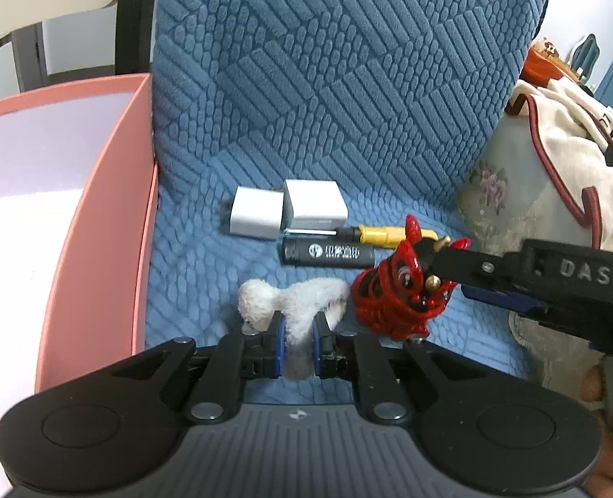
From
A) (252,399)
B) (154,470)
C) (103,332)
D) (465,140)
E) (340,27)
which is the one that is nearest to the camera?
(154,470)

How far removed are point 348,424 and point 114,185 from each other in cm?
16.4

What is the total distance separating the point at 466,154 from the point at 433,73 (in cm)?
11.8

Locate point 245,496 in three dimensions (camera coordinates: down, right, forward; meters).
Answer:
(0.040, -0.010, 0.038)

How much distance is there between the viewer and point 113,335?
0.449ft

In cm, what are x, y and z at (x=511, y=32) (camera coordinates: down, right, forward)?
(-22.8, 21.9, 21.7)

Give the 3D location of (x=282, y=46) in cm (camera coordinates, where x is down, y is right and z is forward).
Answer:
(-17.1, -1.9, 22.5)

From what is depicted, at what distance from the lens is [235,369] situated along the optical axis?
79 millimetres

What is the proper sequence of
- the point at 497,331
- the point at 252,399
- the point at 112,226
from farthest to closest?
the point at 497,331
the point at 252,399
the point at 112,226

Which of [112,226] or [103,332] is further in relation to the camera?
[112,226]

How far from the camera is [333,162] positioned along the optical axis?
0.318 m

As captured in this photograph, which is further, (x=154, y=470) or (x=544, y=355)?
(x=544, y=355)

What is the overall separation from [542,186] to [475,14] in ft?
0.645

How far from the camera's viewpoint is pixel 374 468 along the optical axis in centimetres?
4.5

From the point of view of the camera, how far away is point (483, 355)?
0.256 m

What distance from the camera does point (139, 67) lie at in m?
0.210

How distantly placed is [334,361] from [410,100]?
274 mm

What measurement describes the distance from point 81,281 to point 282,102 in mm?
228

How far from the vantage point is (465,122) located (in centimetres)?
30.2

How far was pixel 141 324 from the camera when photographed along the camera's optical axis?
191mm

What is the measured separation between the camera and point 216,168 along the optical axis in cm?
29.4

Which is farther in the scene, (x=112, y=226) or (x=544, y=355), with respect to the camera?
(x=544, y=355)

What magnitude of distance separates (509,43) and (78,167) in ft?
1.530
